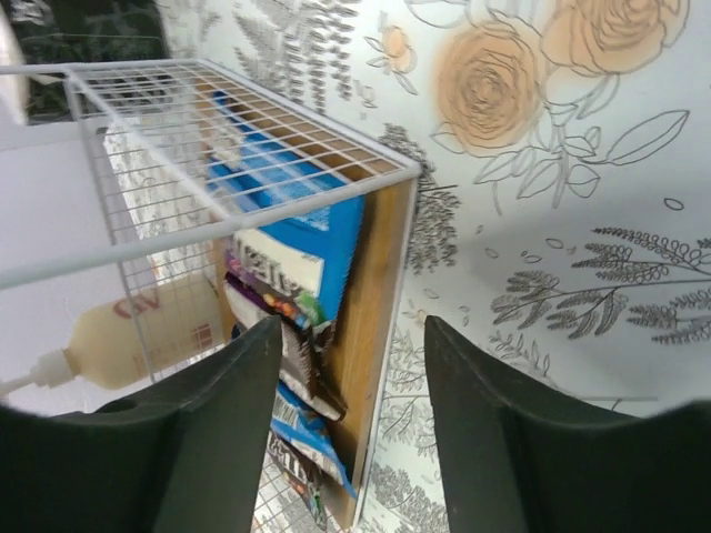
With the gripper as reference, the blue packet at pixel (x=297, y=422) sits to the left.
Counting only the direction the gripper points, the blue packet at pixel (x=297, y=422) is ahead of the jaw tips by 2 centimetres.
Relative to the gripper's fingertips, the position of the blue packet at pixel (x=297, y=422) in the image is lower.
